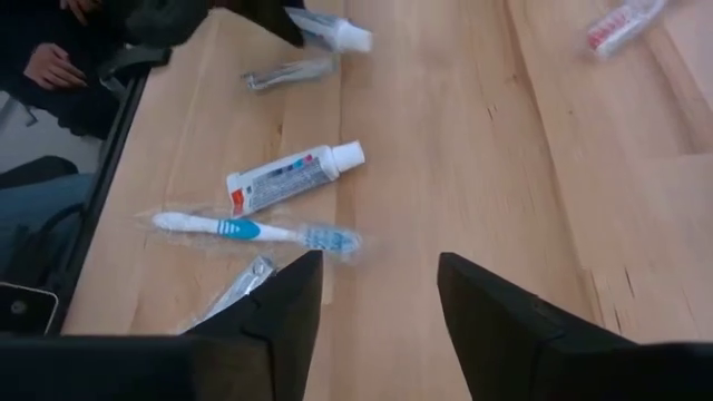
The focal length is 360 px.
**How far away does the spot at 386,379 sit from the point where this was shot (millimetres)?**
191

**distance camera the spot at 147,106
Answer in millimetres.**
331

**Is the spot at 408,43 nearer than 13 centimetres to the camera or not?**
no

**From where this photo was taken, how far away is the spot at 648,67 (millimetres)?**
237

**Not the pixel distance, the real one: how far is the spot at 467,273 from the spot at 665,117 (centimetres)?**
22.2

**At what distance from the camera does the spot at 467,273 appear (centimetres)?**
8.8

